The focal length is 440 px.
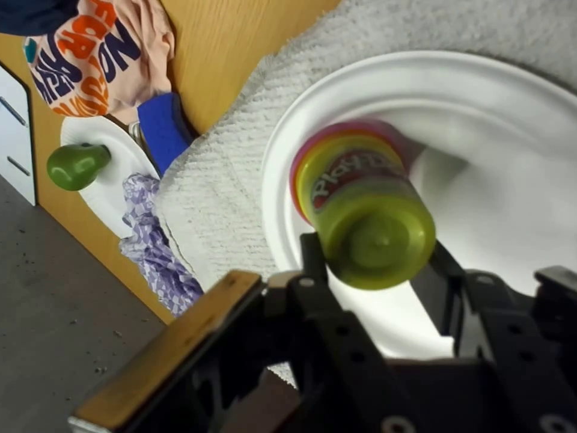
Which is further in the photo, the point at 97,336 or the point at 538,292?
the point at 97,336

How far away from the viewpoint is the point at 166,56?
43.7 cm

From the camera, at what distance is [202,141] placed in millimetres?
261

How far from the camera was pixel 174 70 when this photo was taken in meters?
0.457

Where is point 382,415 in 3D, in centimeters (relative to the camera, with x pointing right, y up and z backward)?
(1.5, -3.2, -7.0)

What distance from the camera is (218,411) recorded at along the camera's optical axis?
10.3 cm

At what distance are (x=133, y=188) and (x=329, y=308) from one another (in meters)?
0.494

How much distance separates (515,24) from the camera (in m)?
0.141

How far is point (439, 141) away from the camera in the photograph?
0.569 ft

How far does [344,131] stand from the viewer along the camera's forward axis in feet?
0.589

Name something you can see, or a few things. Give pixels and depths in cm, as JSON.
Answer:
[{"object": "white plate", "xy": [547, 228], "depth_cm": 16.6}, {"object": "bottle", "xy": [364, 201], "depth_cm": 13.6}]

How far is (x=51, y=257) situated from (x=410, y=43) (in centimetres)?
78.9

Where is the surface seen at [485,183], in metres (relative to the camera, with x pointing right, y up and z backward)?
(0.077, 0.013, -0.172)

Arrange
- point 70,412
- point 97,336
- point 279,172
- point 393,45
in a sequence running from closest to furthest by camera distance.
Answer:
1. point 393,45
2. point 279,172
3. point 70,412
4. point 97,336

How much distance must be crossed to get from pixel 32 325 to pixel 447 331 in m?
0.755

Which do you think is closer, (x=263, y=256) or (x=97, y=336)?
(x=263, y=256)

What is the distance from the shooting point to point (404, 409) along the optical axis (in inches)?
2.81

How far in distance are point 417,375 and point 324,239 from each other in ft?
0.195
